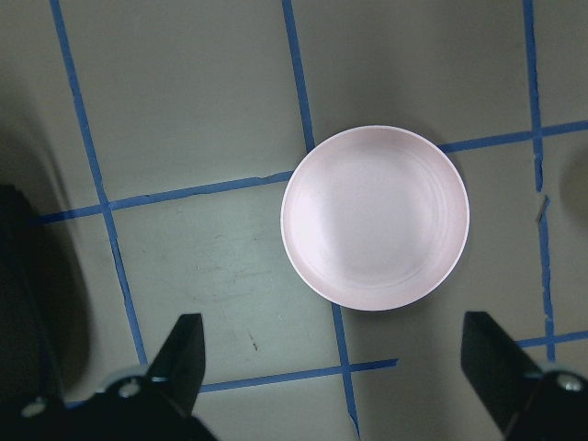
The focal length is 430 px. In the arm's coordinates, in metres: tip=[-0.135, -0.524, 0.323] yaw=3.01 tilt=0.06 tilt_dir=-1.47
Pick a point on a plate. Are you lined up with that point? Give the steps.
Plate: pixel (374, 220)
Spot straight below the gripper: (322, 210)
Offset right in the picture ≈ 0.057 m
Offset up in the picture ≈ -0.012 m
Picture right, in the arm's axes = (cos(yaw), sin(yaw)) = (cos(3.01), sin(3.01)) = (-0.991, 0.131)
Picture up, in the arm's axes = (-sin(yaw), cos(yaw)) = (-0.131, -0.991)
Move = offset right * picture right + offset up * picture up = 0.057 * (-0.991, 0.131) + (-0.012) * (-0.131, -0.991) = (-0.055, 0.019) m
Target = tip + move = (-0.135, -0.524) + (-0.055, 0.019) = (-0.190, -0.505) m
Length of the move = sqrt((-0.055)^2 + 0.019^2) = 0.058 m
Lined up (within 0.02 m)? 0.058 >= 0.02, so no
